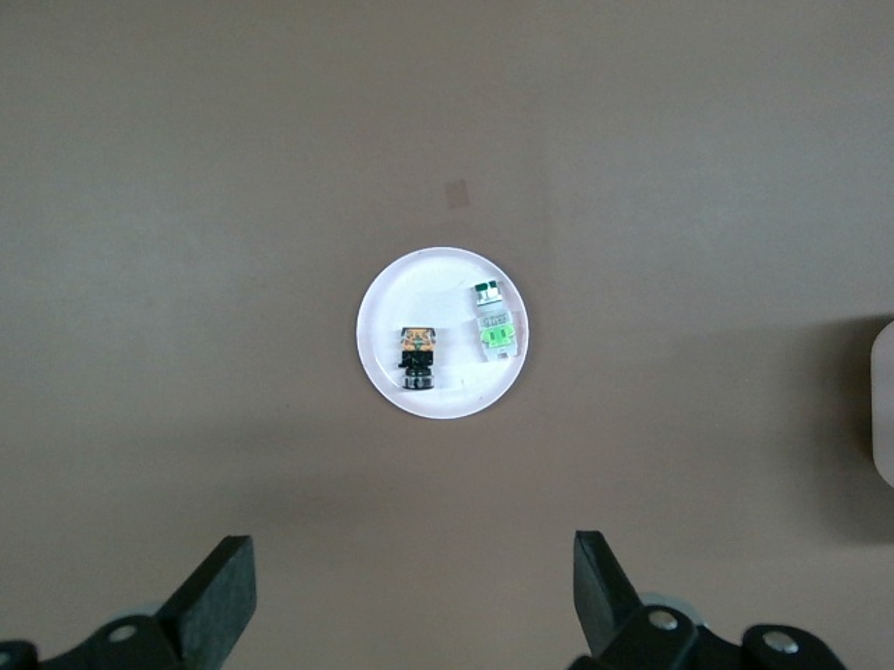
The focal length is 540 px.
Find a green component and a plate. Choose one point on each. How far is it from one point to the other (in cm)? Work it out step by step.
Green component: pixel (497, 335), depth ≈ 56.7 cm
Plate: pixel (426, 289), depth ≈ 59.4 cm
Gap in the image plane ≈ 9.1 cm
Depth gap = 59.4 - 56.7 = 2.7 cm
Straight-line distance = √(gap in the image plane² + depth gap²) = √(9.1² + 2.7²) = 9.5 cm
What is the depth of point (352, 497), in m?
0.613
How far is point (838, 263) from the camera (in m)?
0.582
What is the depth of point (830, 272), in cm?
58.3
